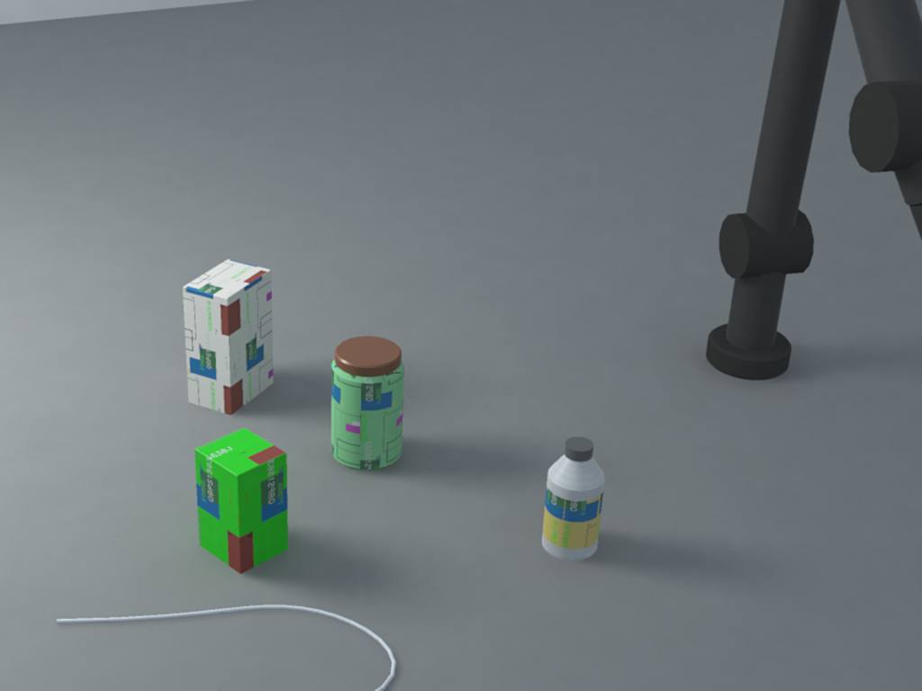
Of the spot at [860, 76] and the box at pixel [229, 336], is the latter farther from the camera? no
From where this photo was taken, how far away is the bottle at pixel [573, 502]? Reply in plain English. The depth of the bottle at pixel [573, 502] is 1.45 metres.
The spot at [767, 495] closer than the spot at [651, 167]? yes
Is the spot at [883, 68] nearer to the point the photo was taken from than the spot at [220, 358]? yes
